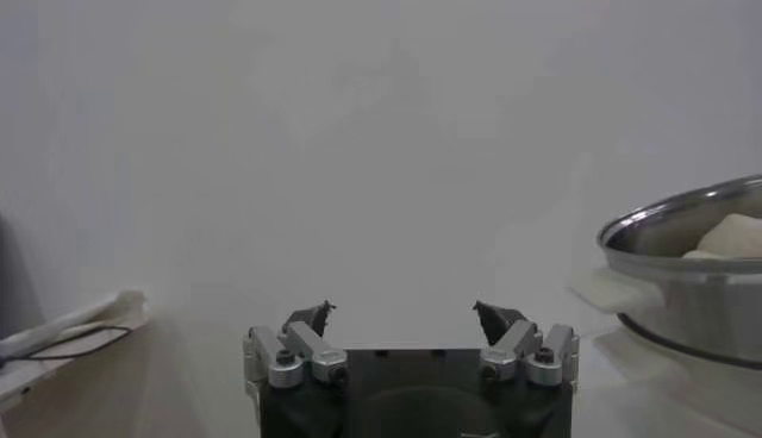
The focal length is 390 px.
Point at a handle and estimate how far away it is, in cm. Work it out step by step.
Position in the image: (612, 291)
Edges: (573, 279), (655, 307)
Size in the image = sqrt((655 - 573)^2 + (307 - 279)^2) = 87 px
True size: about 7.1 cm
Depth = focal length * true size / size in the image = 390 * 7.1 / 87 = 31.8 cm
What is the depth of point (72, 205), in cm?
62.5
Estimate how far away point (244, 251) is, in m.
0.633
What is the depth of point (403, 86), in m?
0.593
